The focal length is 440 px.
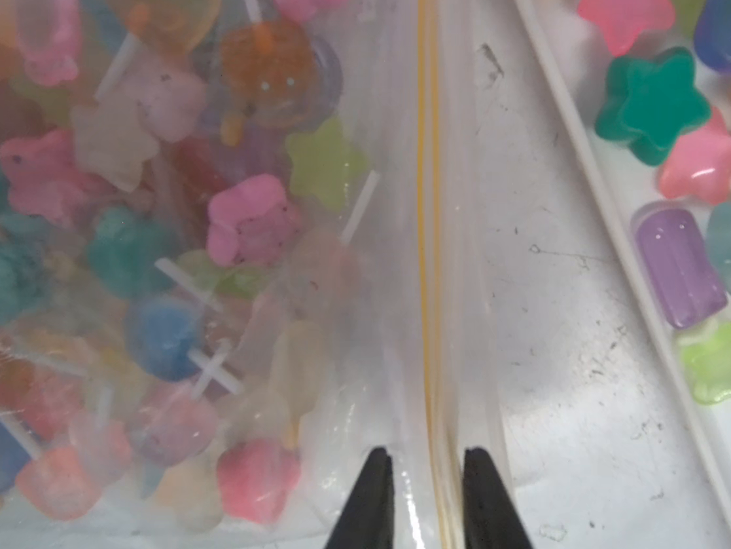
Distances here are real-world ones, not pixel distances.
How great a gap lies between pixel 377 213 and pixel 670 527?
11.9 cm

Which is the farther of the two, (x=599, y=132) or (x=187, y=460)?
(x=187, y=460)

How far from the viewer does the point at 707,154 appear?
8.9cm

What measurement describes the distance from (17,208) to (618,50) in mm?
149

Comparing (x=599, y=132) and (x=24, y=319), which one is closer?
(x=599, y=132)

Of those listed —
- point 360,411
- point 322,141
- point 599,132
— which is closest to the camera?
point 599,132

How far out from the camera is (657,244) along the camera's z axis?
99 millimetres

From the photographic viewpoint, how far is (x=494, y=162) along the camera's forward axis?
11.0 cm

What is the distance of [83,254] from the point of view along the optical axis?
0.124m

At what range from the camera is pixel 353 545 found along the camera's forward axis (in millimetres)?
73

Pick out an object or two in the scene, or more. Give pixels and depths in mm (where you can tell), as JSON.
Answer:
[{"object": "white tray", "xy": [618, 217], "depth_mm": 101}, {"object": "yellow zip strip", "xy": [432, 177]}, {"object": "clear ziploc bag", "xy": [88, 210]}]

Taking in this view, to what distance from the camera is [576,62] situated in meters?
0.093

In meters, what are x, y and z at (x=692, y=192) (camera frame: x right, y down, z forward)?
(0.079, -0.018, 0.094)

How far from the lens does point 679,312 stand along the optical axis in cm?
10.0

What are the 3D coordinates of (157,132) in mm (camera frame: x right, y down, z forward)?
(-49, -32, 112)

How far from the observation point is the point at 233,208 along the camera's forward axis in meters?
0.113

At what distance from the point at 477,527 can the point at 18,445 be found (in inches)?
5.53

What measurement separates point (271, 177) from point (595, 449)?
4.46 inches
